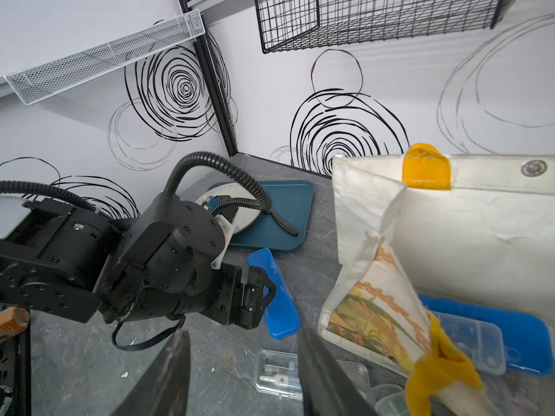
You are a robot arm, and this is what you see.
Along the gripper's pointing direction, would the blue case at (282, 317) lie beyond a 0.14 m advance? Reply YES or NO.
=> YES
Give the horizontal offset in the image from the fingertips to the blue case at (282, 317).
=> right by 0.056 m
The gripper needs to line up with the canvas bag at (487, 240); what side-to-side move does that take?
=> right by 0.230 m
remaining fingertip advance to the canvas bag at (487, 240)?
=> about 0.123 m
